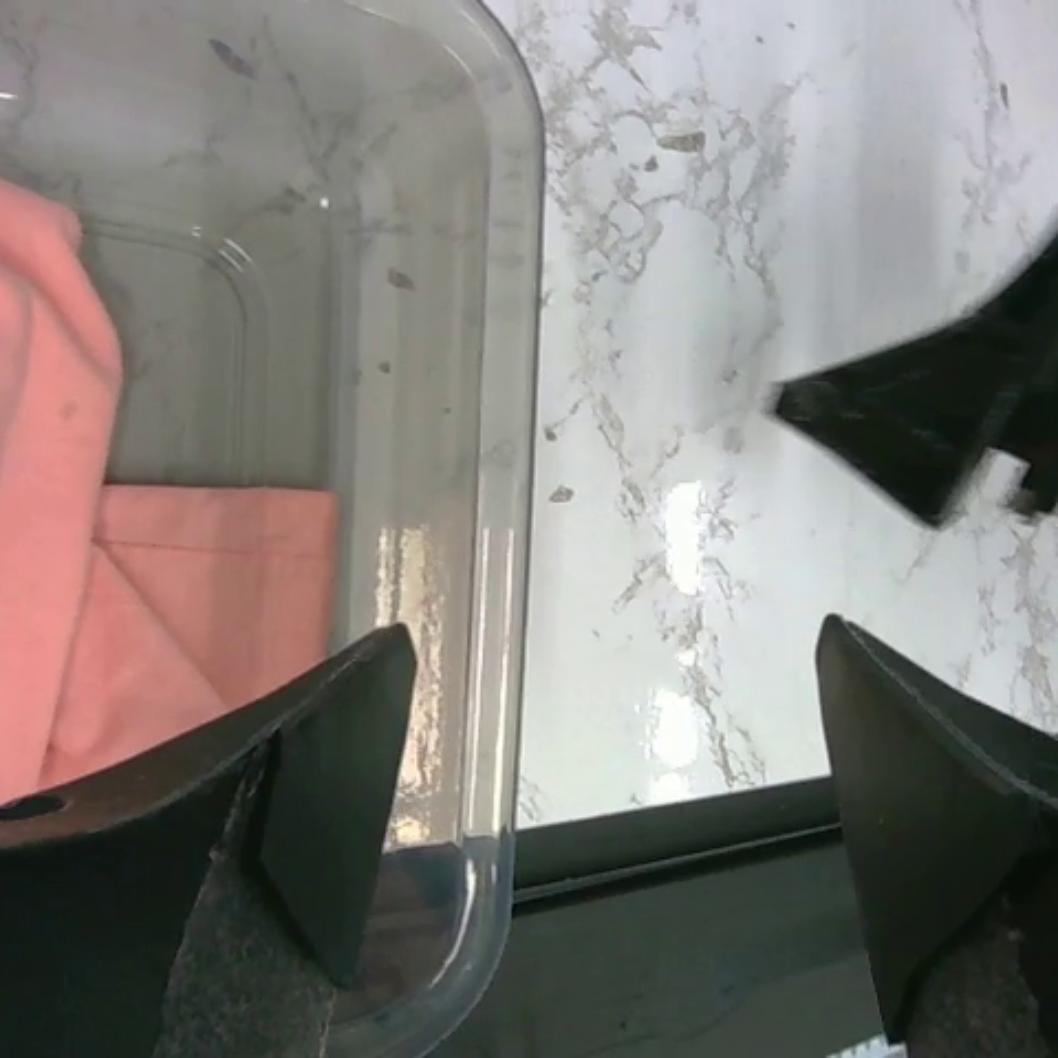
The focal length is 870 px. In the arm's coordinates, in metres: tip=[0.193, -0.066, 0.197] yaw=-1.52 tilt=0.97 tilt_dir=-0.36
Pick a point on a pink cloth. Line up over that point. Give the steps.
Pink cloth: at (87, 618)
Where the gripper would land: (351, 576)
Error right in the picture ~ -0.084 m
Error up in the picture ~ -0.008 m
Picture right, in the arm's axes = (cos(yaw), sin(yaw)) = (cos(-1.52), sin(-1.52)) = (0.051, -0.999)
Picture up, in the arm's axes = (-sin(yaw), cos(yaw)) = (0.999, 0.051)
Move = error right * picture right + error up * picture up = -0.084 * (0.051, -0.999) + (-0.008) * (0.999, 0.051) = (-0.012, 0.084) m
Goal = tip + move = (0.193, -0.066) + (-0.012, 0.084) = (0.181, 0.018) m
Distance to move = sqrt((-0.012)**2 + 0.084**2) = 0.085 m
Lined up before moving (within 0.02 m)? 0.085 >= 0.02, so no
